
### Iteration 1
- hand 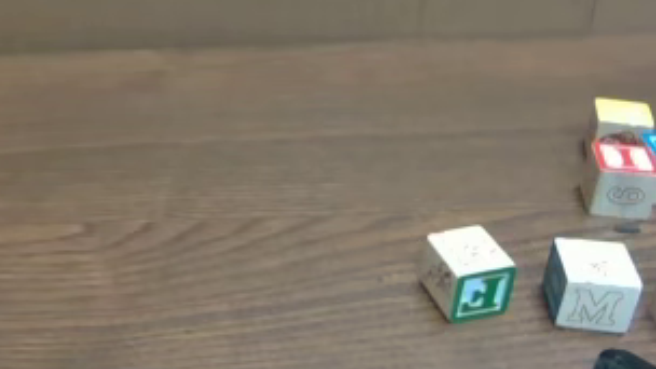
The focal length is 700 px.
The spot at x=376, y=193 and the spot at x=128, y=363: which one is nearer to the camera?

The spot at x=128, y=363

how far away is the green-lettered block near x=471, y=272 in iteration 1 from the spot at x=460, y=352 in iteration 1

Approx. 3.5 centimeters


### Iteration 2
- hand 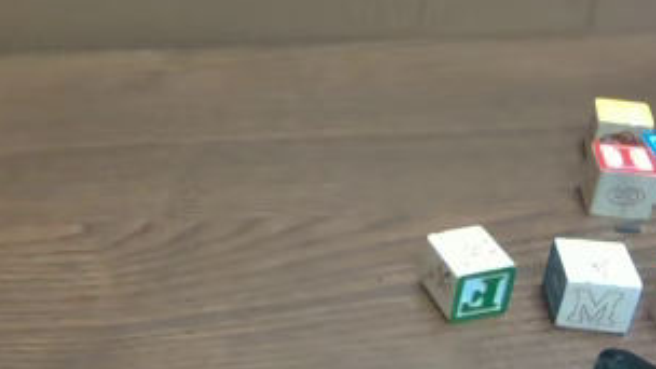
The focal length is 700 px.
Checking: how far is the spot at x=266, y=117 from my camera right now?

Approx. 49.9 centimeters

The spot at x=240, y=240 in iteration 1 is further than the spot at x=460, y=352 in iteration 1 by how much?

Approx. 5.7 centimeters

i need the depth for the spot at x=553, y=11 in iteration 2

Approx. 62.9 centimeters

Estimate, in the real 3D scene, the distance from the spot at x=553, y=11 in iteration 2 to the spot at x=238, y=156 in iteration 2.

Approx. 32.9 centimeters

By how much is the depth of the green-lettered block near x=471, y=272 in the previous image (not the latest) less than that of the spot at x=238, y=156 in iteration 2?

12.7 centimeters

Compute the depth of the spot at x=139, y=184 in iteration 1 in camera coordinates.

Approx. 42.3 centimeters

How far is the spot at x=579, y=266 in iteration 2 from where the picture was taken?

Approx. 33.5 centimeters

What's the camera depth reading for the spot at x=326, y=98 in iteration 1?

Approx. 52.4 centimeters

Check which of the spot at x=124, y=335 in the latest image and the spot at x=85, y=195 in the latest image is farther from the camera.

The spot at x=85, y=195 in the latest image

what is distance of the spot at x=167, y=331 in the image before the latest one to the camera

Approx. 32.5 centimeters

